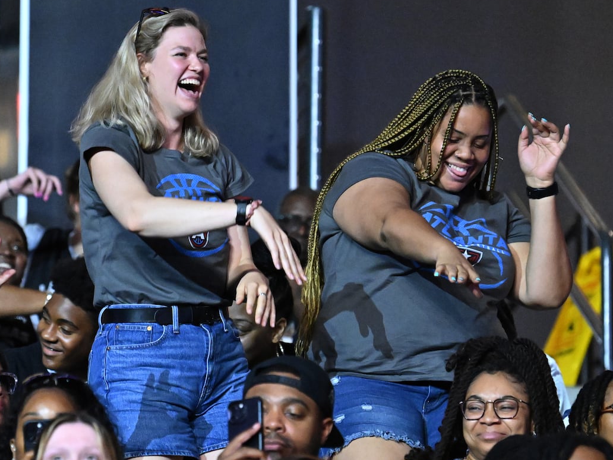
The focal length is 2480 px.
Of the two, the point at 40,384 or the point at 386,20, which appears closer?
the point at 40,384

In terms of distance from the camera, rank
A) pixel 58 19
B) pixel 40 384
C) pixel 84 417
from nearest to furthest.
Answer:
pixel 84 417 < pixel 40 384 < pixel 58 19

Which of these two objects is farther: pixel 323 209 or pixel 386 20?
pixel 386 20

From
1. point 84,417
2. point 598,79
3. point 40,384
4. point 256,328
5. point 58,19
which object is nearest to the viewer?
point 84,417

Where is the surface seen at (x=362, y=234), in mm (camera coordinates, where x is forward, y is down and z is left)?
(7112, 13, -161)

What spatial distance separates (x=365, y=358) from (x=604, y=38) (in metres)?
10.1

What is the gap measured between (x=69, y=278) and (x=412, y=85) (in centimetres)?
730

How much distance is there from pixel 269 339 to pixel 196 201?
3.24 metres

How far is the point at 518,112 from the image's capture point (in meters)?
13.5

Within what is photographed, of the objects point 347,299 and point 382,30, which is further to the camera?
point 382,30

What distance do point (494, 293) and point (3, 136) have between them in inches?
211

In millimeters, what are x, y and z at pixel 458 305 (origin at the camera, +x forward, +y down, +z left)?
(7342, 224, -450)

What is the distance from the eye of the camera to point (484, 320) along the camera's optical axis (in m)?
7.44

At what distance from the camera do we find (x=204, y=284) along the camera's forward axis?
269 inches

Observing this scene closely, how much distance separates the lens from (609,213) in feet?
54.8

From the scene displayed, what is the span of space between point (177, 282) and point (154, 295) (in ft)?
0.34

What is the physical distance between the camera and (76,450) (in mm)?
6138

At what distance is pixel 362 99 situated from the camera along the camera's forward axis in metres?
16.9

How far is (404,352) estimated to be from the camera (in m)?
7.13

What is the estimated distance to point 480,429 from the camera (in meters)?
7.14

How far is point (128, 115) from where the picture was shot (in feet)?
22.4

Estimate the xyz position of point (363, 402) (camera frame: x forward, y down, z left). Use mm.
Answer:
(7057, 490, -163)

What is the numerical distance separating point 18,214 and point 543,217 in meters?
5.45
